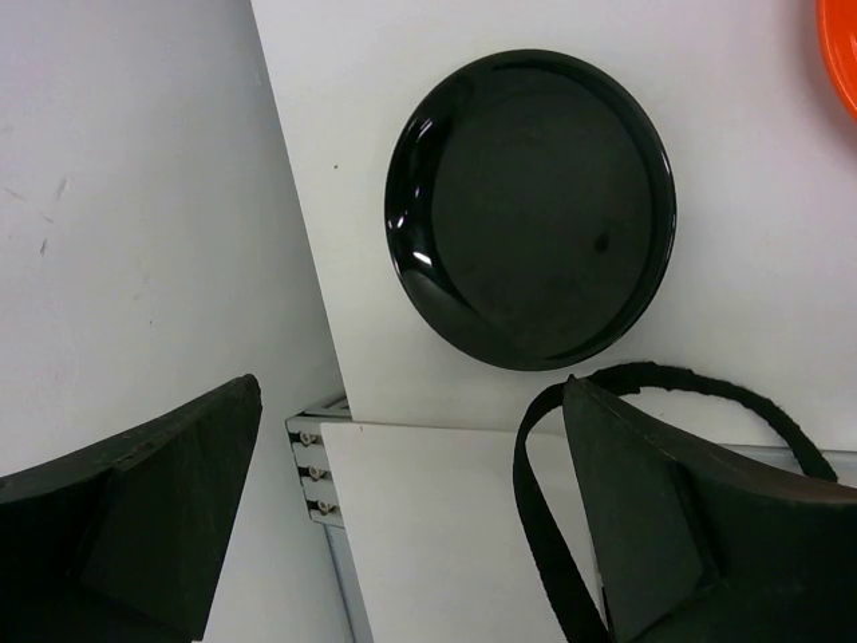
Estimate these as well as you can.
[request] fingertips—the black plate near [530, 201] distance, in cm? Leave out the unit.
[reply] 13
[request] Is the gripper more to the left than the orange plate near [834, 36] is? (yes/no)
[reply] Yes.
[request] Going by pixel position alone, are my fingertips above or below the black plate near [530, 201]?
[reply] Below.
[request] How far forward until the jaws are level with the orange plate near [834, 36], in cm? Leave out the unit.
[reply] 10
